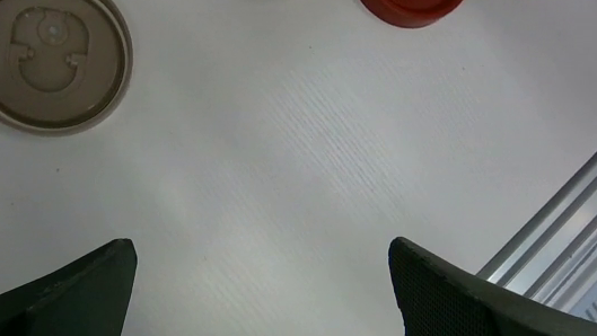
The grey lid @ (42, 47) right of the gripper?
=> no
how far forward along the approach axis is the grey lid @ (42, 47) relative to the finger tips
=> Around 19.8 centimeters to go.
